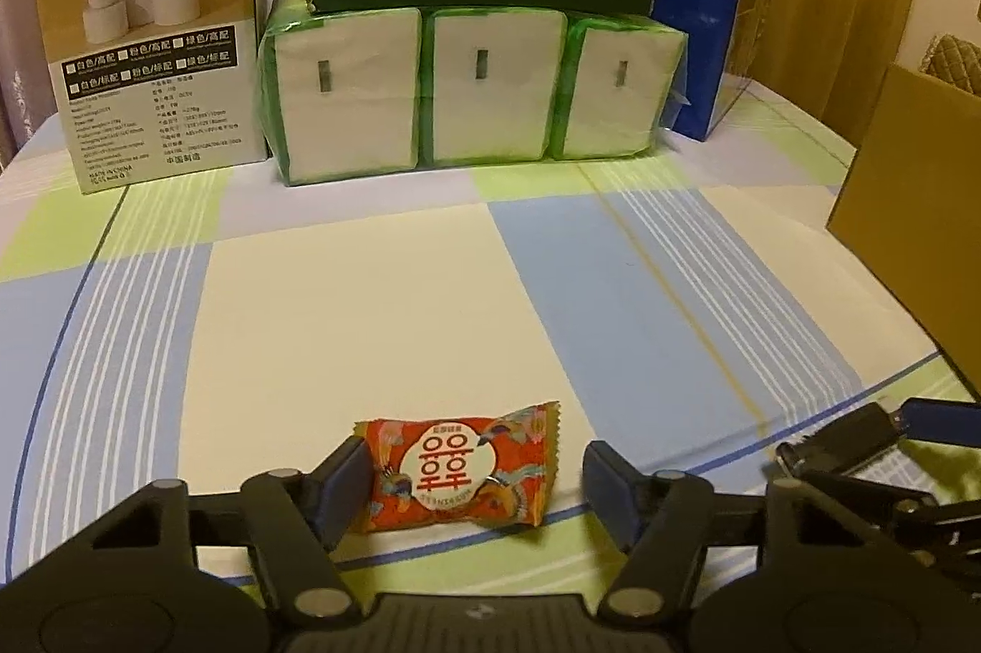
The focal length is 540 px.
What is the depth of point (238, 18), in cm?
23.7
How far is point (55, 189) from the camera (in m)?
0.271
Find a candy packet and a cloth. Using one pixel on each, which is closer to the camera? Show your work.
Candy packet: at (487, 471), depth ≈ 15.3 cm
Cloth: at (209, 329), depth ≈ 20.4 cm
Compare the depths: 15.3 < 20.4
Closer to the camera: candy packet
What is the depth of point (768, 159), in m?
0.381
